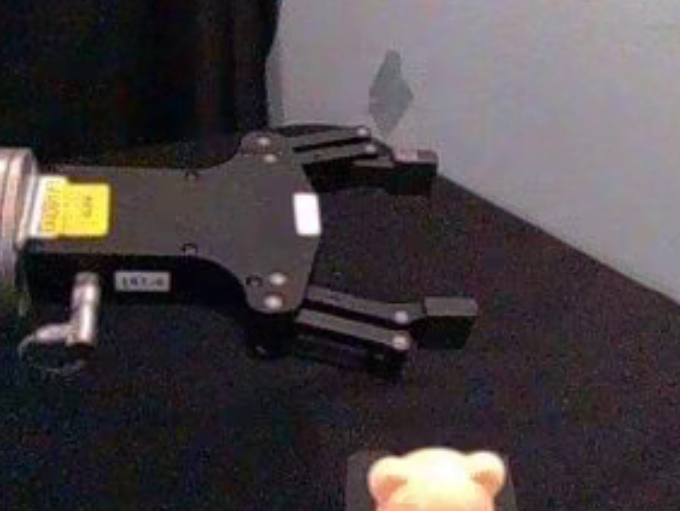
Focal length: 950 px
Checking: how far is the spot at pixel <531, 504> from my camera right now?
About 15.7 inches from the camera.
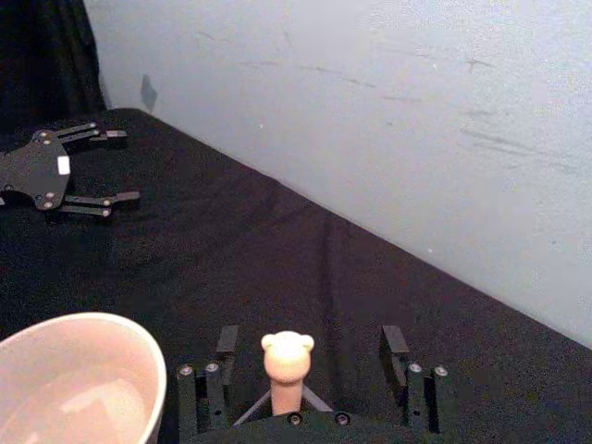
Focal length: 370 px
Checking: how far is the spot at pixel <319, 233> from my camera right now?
About 18.2 inches from the camera.
